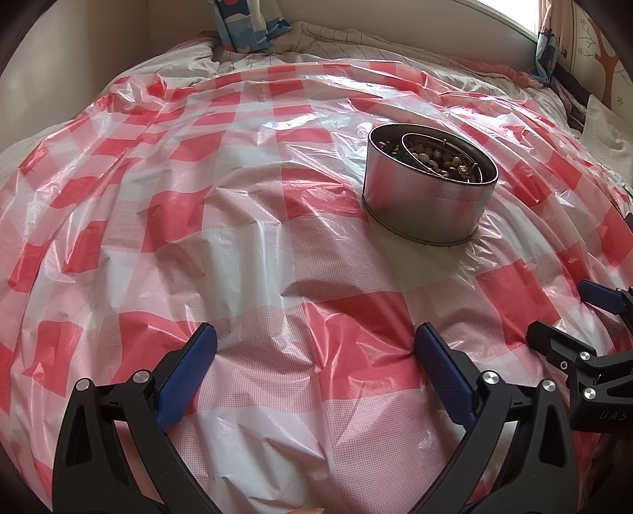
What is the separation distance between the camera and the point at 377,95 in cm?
31.0

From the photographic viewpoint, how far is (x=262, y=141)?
216 mm

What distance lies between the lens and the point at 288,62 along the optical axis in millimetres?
576

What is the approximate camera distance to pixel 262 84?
358 mm

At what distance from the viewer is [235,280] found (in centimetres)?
12.2

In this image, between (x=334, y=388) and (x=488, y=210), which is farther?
(x=488, y=210)

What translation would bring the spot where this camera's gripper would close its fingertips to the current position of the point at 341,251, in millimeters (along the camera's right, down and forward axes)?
(15, -38, 3)

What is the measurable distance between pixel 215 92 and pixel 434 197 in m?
0.461

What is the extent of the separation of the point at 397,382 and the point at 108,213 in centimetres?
25.3

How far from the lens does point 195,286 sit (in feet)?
0.400

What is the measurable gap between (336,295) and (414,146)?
5.55 inches

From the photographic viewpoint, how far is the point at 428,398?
0.082 m

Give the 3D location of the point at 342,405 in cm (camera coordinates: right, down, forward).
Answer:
(1.1, 5.6, 7.9)

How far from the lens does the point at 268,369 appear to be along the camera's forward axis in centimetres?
9.3

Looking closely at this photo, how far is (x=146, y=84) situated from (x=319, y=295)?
0.542 metres

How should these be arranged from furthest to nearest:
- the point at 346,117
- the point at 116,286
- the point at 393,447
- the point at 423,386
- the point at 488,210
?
the point at 346,117
the point at 488,210
the point at 116,286
the point at 423,386
the point at 393,447

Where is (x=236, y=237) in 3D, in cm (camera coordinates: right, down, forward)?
(-4.6, -1.2, 13.7)

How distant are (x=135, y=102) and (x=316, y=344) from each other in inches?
19.72

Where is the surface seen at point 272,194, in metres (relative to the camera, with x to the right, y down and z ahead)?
(-0.028, -0.042, 0.157)

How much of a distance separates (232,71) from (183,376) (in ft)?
2.284

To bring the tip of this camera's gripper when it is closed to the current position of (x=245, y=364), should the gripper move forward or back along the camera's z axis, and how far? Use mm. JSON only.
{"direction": "back", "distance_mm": 35}

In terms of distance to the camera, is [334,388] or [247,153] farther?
[247,153]

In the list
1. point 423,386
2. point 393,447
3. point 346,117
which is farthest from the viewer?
point 346,117

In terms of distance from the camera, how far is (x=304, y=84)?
343mm

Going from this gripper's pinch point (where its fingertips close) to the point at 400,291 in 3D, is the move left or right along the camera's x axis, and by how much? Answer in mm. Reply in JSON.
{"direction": "right", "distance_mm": 45}

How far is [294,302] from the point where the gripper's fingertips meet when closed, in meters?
0.023

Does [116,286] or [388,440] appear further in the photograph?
[116,286]
